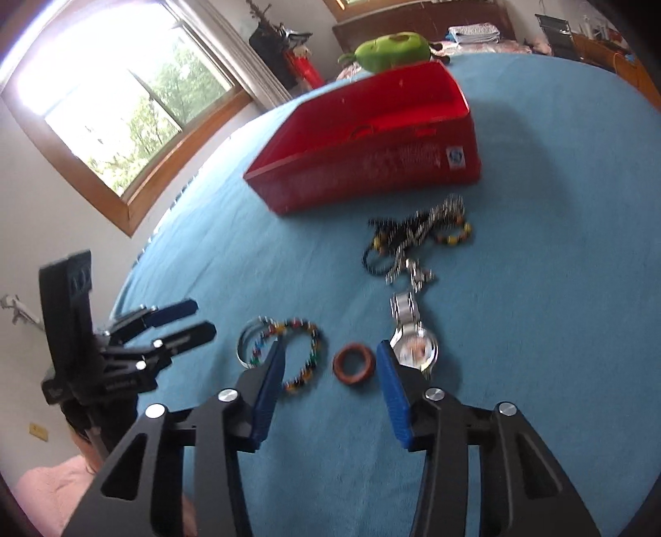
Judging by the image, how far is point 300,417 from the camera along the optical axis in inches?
6.48

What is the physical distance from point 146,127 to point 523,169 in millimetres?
1912

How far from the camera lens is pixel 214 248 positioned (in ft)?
1.158

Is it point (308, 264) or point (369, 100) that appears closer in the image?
point (308, 264)

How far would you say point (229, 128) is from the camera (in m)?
1.553

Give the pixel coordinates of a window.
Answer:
[124, 103]

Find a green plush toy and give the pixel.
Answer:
[392, 48]

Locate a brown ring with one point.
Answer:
(354,364)

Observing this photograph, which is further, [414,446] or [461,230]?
[461,230]

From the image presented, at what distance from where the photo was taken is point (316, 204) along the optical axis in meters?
0.273

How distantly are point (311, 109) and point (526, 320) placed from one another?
43.4cm

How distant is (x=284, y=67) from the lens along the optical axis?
1.704m

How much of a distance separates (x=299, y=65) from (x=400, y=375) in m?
2.595

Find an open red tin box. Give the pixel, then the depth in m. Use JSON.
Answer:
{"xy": [371, 165], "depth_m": 0.209}

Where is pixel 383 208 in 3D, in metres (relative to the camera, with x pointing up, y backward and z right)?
(0.069, -0.228, 0.049)

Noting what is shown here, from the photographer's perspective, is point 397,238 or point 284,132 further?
point 284,132

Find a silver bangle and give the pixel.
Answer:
[243,343]

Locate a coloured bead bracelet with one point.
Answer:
[315,343]

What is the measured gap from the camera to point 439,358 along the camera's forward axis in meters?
0.142

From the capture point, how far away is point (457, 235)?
176 millimetres

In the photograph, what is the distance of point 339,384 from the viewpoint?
0.541ft

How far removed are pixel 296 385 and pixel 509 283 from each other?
16.7 cm

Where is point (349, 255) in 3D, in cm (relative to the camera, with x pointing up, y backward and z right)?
(2.3, -21.9, 1.6)
